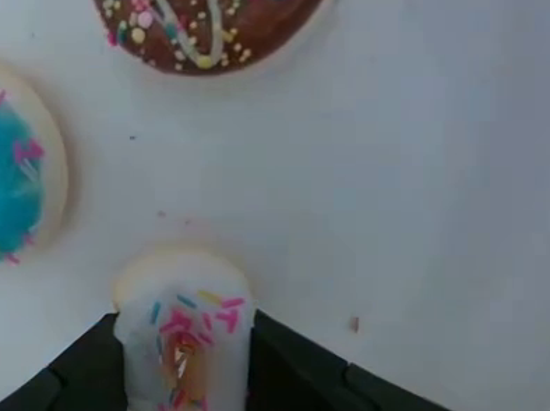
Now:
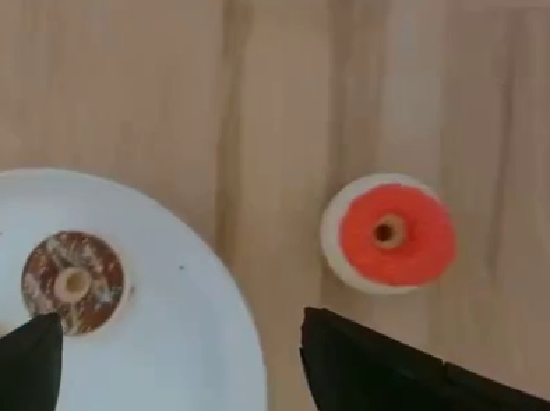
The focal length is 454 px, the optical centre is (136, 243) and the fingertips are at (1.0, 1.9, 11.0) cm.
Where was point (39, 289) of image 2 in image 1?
out of view
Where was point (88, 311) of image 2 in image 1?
[250, 8]
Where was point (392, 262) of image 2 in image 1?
out of view
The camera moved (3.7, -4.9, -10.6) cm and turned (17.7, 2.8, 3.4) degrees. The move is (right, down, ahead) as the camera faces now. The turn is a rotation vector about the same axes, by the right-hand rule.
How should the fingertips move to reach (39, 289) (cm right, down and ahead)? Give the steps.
In image 1: out of view, so can't triangulate
Depth ~ 19.6 cm
Right of the camera = (x - centre x) * depth / focal length = (39 - 136) * 19.6 / 454 = -4.2 cm
Down from the camera = (y - centre y) * depth / focal length = (289 - 243) * 19.6 / 454 = 2.0 cm
Offset = (right, down, depth) - fingertips = (-4.2, 2.0, 19.6) - (1.0, 1.9, 11.0) = (-5.2, 0.1, 8.6) cm
Would the fingertips close on that exact spot? no
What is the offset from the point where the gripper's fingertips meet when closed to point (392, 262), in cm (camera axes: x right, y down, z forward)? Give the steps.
In image 1: out of view, so can't triangulate
Depth ~ 17.5 cm
Right of the camera = (x - centre x) * depth / focal length = (392 - 136) * 17.5 / 454 = 9.9 cm
Down from the camera = (y - centre y) * depth / focal length = (262 - 243) * 17.5 / 454 = 0.7 cm
Offset = (right, down, depth) - fingertips = (9.9, 0.7, 17.5) - (1.0, 1.9, 11.0) = (8.9, -1.2, 6.5) cm
Would the fingertips close on that exact spot? no
